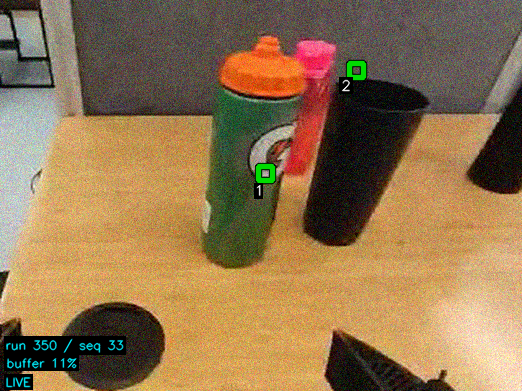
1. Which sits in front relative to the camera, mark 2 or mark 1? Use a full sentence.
Between mark 2 and mark 1, the one that comes first in depth is mark 1.
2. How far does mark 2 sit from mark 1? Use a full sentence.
Mark 1 and mark 2 sit about 21.3 inches from each other.
